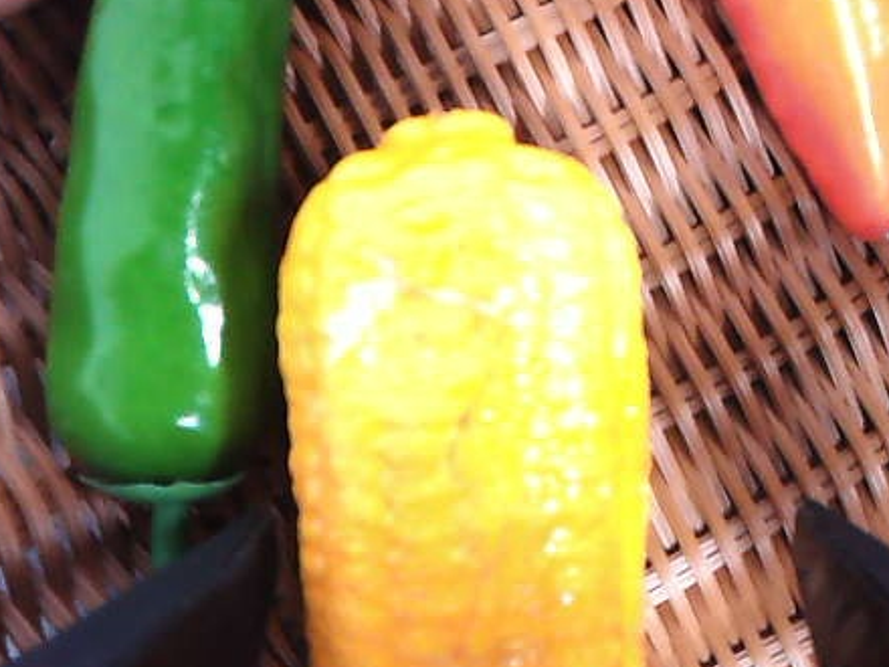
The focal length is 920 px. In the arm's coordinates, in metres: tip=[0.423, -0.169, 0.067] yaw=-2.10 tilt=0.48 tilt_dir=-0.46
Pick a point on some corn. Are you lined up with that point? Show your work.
Corn: pixel (463, 330)
Going straight down, the gripper lands at: (545, 531)
Gap right in the picture ~ -0.009 m
Gap up in the picture ~ 0.025 m
Picture right, in the arm's axes = (cos(yaw), sin(yaw)) = (cos(-2.10), sin(-2.10)) = (-0.505, -0.863)
Picture up, in the arm's axes = (-sin(yaw), cos(yaw)) = (0.863, -0.505)
Move = gap right * picture right + gap up * picture up = -0.009 * (-0.505, -0.863) + 0.025 * (0.863, -0.505) = (0.026, -0.005) m
New position = tip + move = (0.423, -0.169) + (0.026, -0.005) = (0.449, -0.174) m
Distance to move = sqrt(0.026**2 + (-0.005)**2) = 0.026 m
Lined up (within 0.02 m)? 0.026 >= 0.02, so no
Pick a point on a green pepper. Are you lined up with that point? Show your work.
Green pepper: pixel (162, 340)
Going straight down, the gripper lands at: (545, 531)
Gap right in the picture ~ -0.051 m
Gap up in the picture ~ 0.026 m
Picture right, in the arm's axes = (cos(yaw), sin(yaw)) = (cos(-2.10), sin(-2.10)) = (-0.505, -0.863)
Picture up, in the arm's axes = (-sin(yaw), cos(yaw)) = (0.863, -0.505)
Move = gap right * picture right + gap up * picture up = -0.051 * (-0.505, -0.863) + 0.026 * (0.863, -0.505) = (0.048, 0.031) m
New position = tip + move = (0.423, -0.169) + (0.048, 0.031) = (0.471, -0.138) m
Distance to move = sqrt(0.048**2 + 0.031**2) = 0.057 m
Lined up (within 0.02 m)? 0.057 >= 0.02, so no
